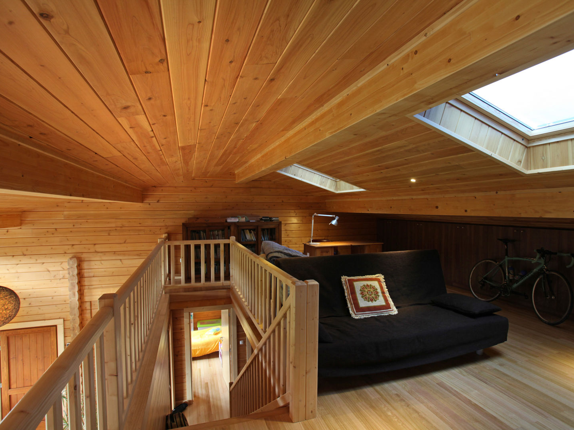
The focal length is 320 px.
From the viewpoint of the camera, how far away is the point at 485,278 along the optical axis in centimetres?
493

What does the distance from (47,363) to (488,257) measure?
7.71 meters

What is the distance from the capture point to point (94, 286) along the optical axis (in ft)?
19.0

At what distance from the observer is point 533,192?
2.90m

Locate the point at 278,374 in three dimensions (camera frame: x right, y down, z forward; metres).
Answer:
(-0.06, 1.14, 2.34)

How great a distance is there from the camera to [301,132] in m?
2.40

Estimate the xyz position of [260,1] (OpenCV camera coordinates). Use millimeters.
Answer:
(-66, -542, 826)

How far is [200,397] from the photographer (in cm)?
634

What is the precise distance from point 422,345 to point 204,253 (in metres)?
3.66

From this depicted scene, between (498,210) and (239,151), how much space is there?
105 inches

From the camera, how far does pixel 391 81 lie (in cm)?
136

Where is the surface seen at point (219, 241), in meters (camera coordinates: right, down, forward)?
(-1.02, 0.40, 4.90)

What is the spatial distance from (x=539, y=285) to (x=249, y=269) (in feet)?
13.0

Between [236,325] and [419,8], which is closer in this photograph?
[419,8]

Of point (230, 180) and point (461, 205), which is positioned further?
point (230, 180)

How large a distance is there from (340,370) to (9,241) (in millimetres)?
5818

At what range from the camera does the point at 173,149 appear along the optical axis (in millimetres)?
2627

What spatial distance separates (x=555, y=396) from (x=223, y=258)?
384 cm

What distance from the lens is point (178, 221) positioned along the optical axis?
6.11 meters

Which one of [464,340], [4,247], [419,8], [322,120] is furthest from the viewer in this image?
[4,247]

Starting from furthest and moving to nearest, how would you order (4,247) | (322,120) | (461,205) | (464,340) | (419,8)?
(4,247) > (461,205) > (464,340) > (322,120) > (419,8)

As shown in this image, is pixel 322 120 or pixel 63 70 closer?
pixel 63 70

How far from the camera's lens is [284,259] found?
3466 millimetres
